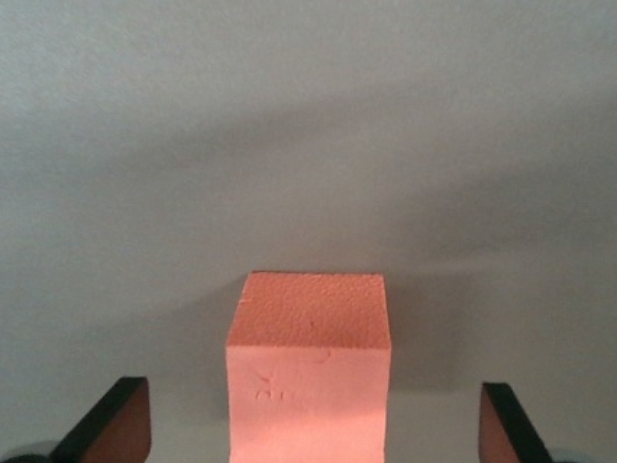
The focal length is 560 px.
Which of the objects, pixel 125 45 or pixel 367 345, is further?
pixel 125 45

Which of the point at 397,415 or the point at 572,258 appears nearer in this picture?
the point at 572,258

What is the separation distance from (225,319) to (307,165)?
81mm

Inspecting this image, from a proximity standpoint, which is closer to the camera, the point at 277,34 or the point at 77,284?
the point at 277,34

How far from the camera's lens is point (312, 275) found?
247 millimetres

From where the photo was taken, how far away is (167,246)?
0.25m

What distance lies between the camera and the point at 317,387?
19.6cm

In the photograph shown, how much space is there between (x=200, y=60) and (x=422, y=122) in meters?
0.09

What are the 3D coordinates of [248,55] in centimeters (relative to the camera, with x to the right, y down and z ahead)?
(-2.3, -6.9, 21.9)

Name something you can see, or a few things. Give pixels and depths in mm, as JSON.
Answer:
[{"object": "orange block", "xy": [310, 375], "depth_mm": 195}]

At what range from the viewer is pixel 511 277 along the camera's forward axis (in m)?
0.24

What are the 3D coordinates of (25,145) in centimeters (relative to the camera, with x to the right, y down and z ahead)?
(-11.7, -3.6, 23.8)

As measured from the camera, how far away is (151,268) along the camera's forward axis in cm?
25.4

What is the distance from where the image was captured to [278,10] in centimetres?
21.2

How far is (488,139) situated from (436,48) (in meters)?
0.04

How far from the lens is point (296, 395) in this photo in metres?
0.20

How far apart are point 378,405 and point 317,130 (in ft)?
0.35

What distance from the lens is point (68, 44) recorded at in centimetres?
22.2
